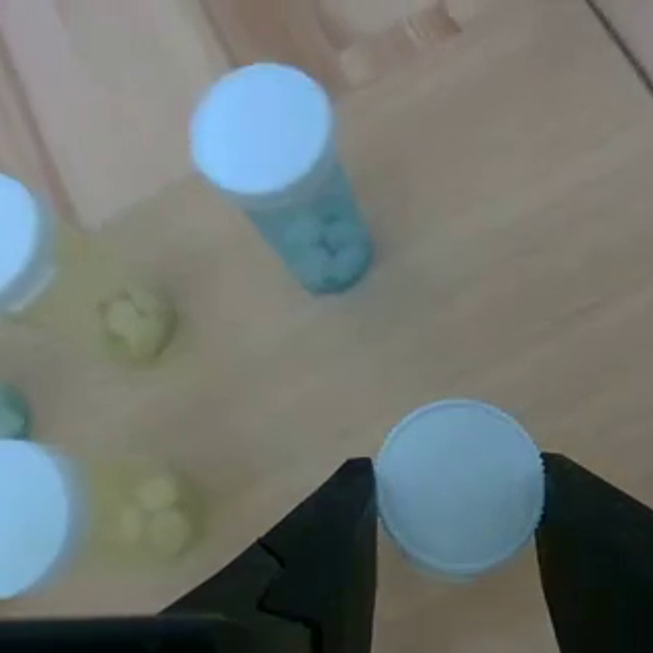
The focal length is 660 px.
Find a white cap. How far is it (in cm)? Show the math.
Pixel: (458, 466)
Edges: (405, 421), (515, 549)
Apparent span = √((515 − 405)² + (549 − 421)²) = 169 px
Real span ≈ 2.5 cm
Depth = focal length × real span ÷ apparent span = 660 × 2.5 ÷ 169 = 9.8 cm
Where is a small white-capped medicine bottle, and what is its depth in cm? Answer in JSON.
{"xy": [5, 262], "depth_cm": 11.9}
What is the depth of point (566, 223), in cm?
17.2
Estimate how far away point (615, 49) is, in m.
0.18
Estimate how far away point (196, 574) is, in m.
0.17
